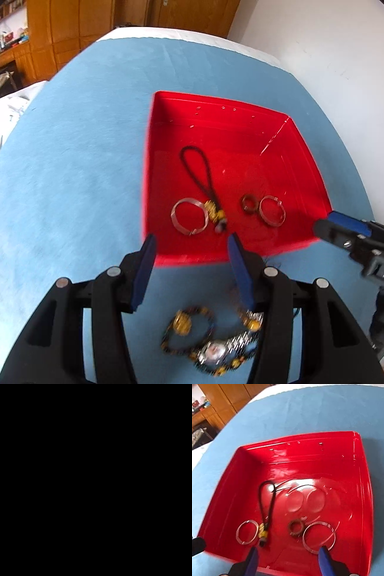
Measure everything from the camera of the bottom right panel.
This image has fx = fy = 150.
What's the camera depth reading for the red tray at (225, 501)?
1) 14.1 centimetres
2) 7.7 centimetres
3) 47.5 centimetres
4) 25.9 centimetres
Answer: 4)
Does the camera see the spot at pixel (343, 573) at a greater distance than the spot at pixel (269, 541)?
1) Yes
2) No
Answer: 2)
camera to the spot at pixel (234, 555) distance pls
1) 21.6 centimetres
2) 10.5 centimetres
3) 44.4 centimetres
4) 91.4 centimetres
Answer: 1)
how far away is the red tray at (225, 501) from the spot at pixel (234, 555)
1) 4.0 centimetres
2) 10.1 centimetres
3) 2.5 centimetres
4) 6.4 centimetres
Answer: 2)
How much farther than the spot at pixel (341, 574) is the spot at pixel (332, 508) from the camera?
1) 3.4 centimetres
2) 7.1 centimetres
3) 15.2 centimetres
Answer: 3)
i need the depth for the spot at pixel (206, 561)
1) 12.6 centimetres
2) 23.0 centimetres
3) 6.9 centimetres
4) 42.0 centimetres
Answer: 2)
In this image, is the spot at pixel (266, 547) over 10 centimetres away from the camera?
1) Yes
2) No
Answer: 1)
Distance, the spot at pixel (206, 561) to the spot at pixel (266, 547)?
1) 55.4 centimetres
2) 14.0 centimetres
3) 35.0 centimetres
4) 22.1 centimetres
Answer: 2)
